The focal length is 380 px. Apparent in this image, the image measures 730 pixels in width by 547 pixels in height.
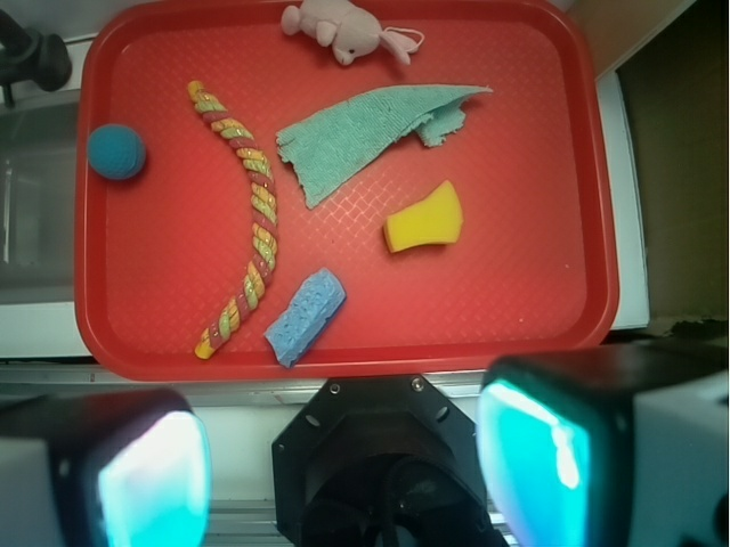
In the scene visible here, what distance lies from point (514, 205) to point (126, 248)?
11.90 inches

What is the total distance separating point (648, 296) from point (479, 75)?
0.228 metres

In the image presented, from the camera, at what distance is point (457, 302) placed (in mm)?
284

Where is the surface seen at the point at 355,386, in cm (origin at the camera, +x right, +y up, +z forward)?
(0.6, -7.6, 26.5)

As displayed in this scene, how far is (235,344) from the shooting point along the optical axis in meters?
0.277

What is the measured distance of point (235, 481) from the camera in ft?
0.905

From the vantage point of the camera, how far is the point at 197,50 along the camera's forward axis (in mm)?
292

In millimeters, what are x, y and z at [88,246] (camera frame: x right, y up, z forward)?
(-190, 24, 268)

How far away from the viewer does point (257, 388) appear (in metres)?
0.279

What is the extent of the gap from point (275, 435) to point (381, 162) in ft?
0.729

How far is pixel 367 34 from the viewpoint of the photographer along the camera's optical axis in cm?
27.3

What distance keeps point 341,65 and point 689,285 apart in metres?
0.315

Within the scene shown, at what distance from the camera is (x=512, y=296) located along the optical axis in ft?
0.938

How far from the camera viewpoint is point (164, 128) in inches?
11.33

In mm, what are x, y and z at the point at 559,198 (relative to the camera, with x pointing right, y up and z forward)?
(169, 64, 291)

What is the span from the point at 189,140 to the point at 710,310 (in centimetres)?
40.5

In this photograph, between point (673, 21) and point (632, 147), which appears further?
point (632, 147)

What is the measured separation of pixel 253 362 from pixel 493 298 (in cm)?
18.5

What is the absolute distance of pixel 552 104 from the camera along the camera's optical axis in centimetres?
29.6
